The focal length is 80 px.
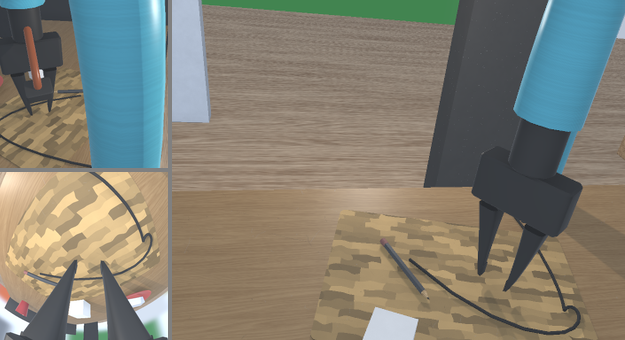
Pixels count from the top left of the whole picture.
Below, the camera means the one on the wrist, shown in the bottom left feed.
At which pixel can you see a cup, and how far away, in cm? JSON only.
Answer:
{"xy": [22, 308], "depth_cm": 32.3}

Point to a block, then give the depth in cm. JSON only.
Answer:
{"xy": [79, 309], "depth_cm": 20.5}

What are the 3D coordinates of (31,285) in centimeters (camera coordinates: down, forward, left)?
(9.9, 21.4, 17.1)

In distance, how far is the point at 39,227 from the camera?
0.356 feet

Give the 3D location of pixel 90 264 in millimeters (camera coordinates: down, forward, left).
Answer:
(15, 144, -12)

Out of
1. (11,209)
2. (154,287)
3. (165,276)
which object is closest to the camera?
(11,209)

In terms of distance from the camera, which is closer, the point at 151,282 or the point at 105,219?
the point at 105,219

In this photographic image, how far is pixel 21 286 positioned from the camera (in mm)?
238

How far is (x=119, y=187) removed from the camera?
0.071 meters

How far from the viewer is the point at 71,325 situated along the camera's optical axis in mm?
628

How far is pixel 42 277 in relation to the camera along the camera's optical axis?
178mm

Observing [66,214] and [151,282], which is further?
[151,282]

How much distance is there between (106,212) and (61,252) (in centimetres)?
9.3

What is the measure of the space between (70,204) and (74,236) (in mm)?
47

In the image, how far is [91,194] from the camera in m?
0.080

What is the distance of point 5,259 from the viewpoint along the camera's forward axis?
0.164 metres

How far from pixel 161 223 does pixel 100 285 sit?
0.604ft

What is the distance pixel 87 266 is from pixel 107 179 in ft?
0.463

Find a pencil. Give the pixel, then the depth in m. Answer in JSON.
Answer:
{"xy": [40, 278], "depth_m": 0.172}

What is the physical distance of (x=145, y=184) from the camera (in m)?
0.060
